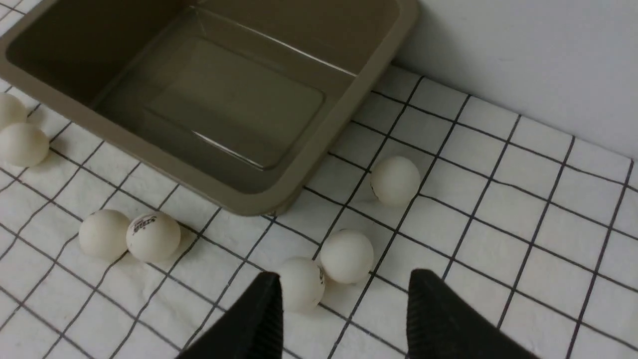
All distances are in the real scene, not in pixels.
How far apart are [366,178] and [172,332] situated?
0.664 feet

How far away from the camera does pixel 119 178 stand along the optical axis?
0.42 meters

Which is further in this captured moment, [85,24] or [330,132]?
[85,24]

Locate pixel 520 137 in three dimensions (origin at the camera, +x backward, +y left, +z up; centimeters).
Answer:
(-41.0, -17.3, 4.5)

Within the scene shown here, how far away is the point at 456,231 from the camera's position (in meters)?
0.37

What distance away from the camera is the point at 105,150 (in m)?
0.44

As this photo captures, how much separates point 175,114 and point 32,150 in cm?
13.0

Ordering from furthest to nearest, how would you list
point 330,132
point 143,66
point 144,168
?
point 143,66
point 144,168
point 330,132

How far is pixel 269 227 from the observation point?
0.39m

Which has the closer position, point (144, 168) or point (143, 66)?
point (144, 168)

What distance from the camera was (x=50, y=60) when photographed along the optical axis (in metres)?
0.41

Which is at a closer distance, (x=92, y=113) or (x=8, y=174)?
(x=92, y=113)

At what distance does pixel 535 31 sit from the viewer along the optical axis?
0.34 m

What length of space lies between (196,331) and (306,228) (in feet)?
0.39

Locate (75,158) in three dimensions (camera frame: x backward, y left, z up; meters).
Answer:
(-0.434, 0.243, 0.028)

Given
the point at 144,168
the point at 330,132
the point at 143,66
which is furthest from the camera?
the point at 143,66

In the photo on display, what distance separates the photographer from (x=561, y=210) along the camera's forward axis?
1.229 ft

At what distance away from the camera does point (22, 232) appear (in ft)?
1.32

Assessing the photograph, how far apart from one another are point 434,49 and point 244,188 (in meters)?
0.21

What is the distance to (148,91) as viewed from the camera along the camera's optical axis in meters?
0.46

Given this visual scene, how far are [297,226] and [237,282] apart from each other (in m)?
0.07

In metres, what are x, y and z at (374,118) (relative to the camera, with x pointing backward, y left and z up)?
(-0.434, -0.044, 0.066)

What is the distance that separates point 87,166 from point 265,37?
0.723 feet
